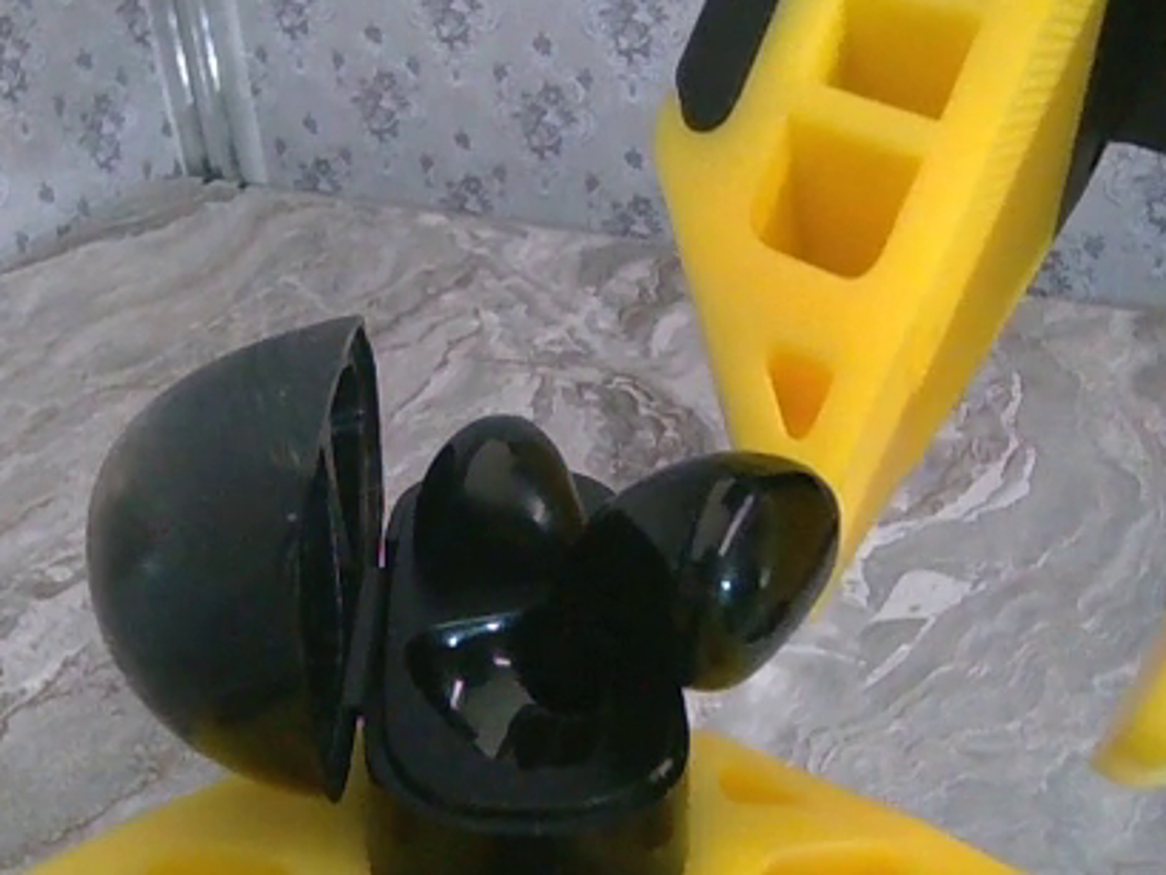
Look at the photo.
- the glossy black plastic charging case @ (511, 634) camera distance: 7.2 cm
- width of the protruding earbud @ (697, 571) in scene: 1.5 cm
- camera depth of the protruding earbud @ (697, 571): 6.4 cm
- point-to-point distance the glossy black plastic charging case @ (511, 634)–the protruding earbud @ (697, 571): 1.4 cm
